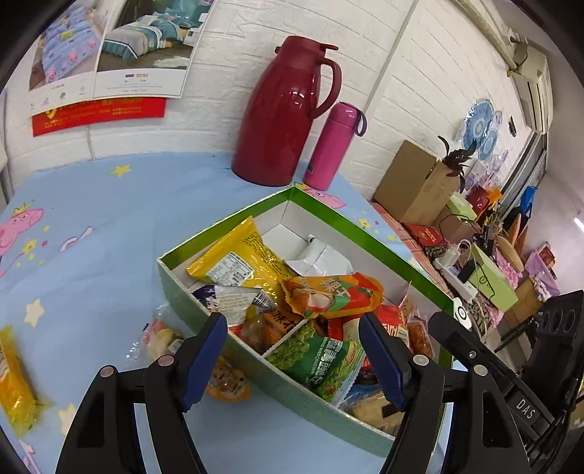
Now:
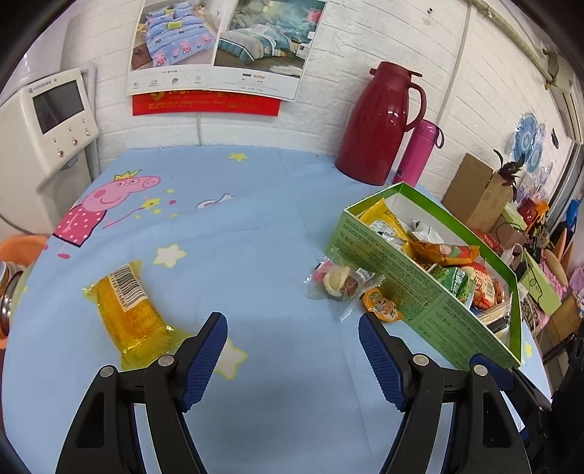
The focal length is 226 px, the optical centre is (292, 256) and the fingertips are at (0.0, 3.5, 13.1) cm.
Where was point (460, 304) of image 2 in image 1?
[318, 402]
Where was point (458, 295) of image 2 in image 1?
[323, 381]
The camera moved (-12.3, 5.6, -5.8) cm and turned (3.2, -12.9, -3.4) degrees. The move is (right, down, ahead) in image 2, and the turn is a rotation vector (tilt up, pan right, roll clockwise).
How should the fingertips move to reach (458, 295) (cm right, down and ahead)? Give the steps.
Same point in image 1: (323, 381)
Lens distortion: noticeable, but triangulation still works here
With the camera's turn undone = (323, 381) rotated by (-3.2, 12.9, 3.4) degrees = (371, 409)
Disparity in y = 409 - 295 = 114 px
Pixels from centre = 409 - 256 = 153 px
Depth = (focal length * move down - pixels from centre * move ahead) / disparity = (226 * 5.6 - 153 * (-5.8)) / 114 = (1265.6 - (-887.4)) / 114 = 2153 / 114 = 18.9 cm
Right of the camera: about 17.5 cm
Down from the camera: about 4.1 cm
Offset = (right, down, depth) - fingertips = (17.5, 4.1, 18.9) - (0.0, 3.5, 13.1) = (17.5, 0.6, 5.8) cm
Is that point where the fingertips would close? no
